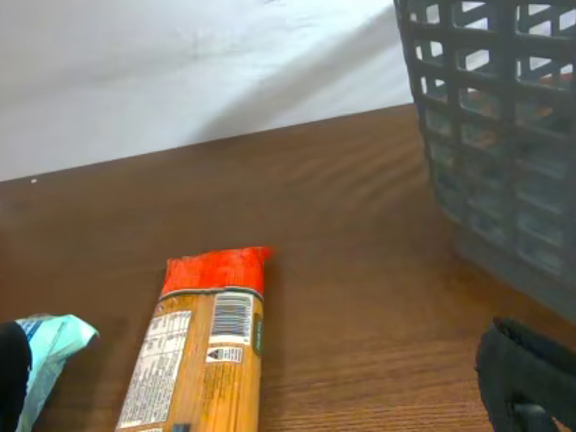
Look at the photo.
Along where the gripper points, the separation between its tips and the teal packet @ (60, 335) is 16.6 centimeters.
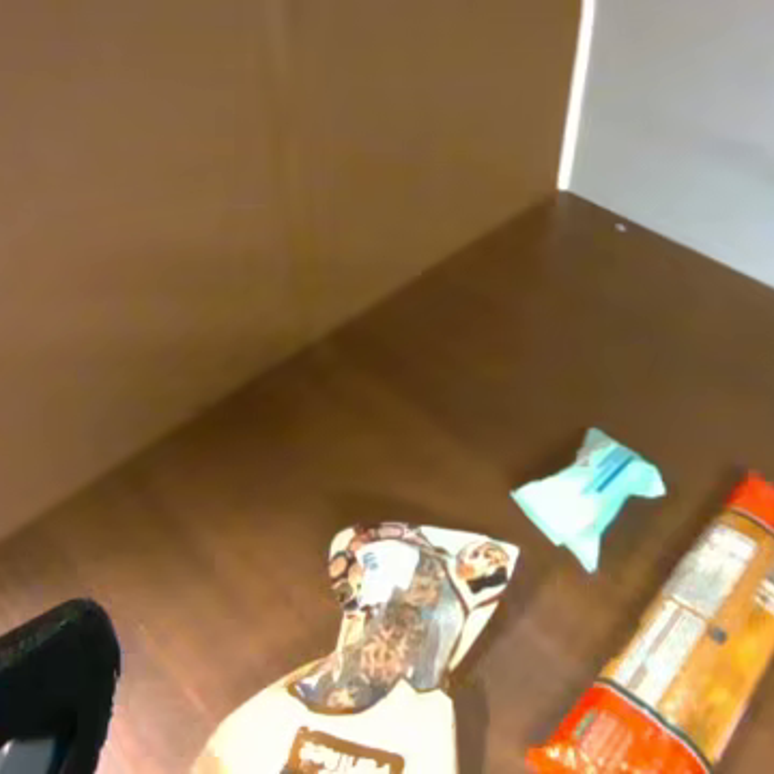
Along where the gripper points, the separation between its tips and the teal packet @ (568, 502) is 36.7 centimeters.
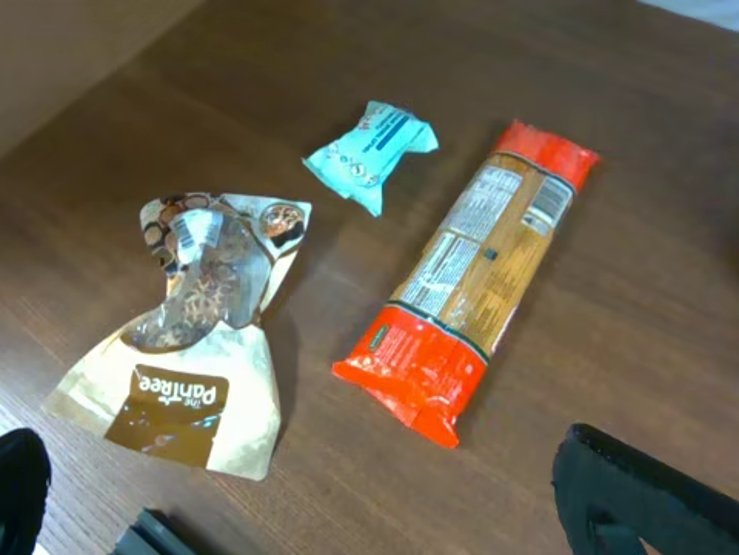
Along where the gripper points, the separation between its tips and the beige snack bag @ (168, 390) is 20.5 centimeters.
